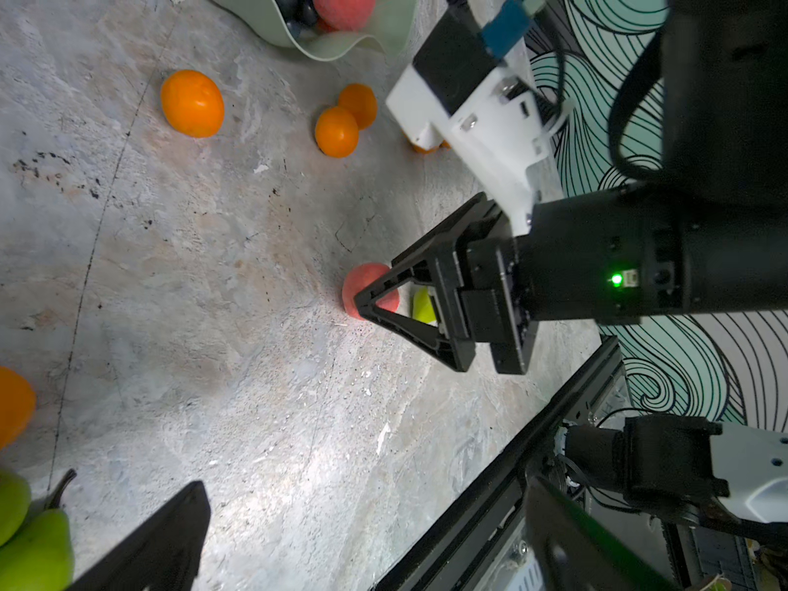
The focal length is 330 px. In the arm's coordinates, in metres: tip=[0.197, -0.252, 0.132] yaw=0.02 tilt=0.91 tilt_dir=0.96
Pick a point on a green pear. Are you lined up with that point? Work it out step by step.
Green pear: pixel (32, 565)
Going straight down, the gripper lands at: (233, 440)
Offset right in the image ≈ -0.076 m
Offset up in the image ≈ -0.030 m
Image right, in the arm's axes = (cos(yaw), sin(yaw)) = (cos(0.02), sin(0.02)) = (1.000, 0.020)
Image up, in the arm's axes = (-sin(yaw), cos(yaw)) = (-0.020, 1.000)
Move = offset right × image right + offset up × image up = -0.076 × (1.000, 0.020) + (-0.030) × (-0.020, 1.000) = (-0.075, -0.032) m
New position = tip + move = (0.197, -0.252) + (-0.075, -0.032) = (0.122, -0.284) m
Length of the move = √((-0.075)² + (-0.032)²) = 0.082 m
Lined up (within 0.02 m)? 0.082 ≥ 0.02, so no
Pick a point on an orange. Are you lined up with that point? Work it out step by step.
Orange: pixel (190, 95)
Going straight down, the gripper lands at: (233, 440)
Offset right in the image ≈ -0.045 m
Offset up in the image ≈ 0.171 m
Image right, in the arm's axes = (cos(yaw), sin(yaw)) = (cos(0.02), sin(0.02)) = (1.000, 0.020)
Image up, in the arm's axes = (-sin(yaw), cos(yaw)) = (-0.020, 1.000)
Move = offset right × image right + offset up × image up = -0.045 × (1.000, 0.020) + 0.171 × (-0.020, 1.000) = (-0.048, 0.170) m
New position = tip + move = (0.197, -0.252) + (-0.048, 0.170) = (0.149, -0.082) m
Length of the move = √((-0.048)² + 0.170²) = 0.177 m
Lined up (within 0.02 m)? 0.177 ≥ 0.02, so no
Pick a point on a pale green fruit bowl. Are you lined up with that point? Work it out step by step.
Pale green fruit bowl: pixel (328, 48)
Going straight down, the gripper lands at: (233, 440)
Offset right in the image ≈ 0.024 m
Offset up in the image ≈ 0.224 m
Image right, in the arm's axes = (cos(yaw), sin(yaw)) = (cos(0.02), sin(0.02)) = (1.000, 0.020)
Image up, in the arm's axes = (-sin(yaw), cos(yaw)) = (-0.020, 1.000)
Move = offset right × image right + offset up × image up = 0.024 × (1.000, 0.020) + 0.224 × (-0.020, 1.000) = (0.020, 0.224) m
New position = tip + move = (0.197, -0.252) + (0.020, 0.224) = (0.217, -0.028) m
Length of the move = √(0.020² + 0.224²) = 0.225 m
Lined up (within 0.02 m)? 0.225 ≥ 0.02, so no
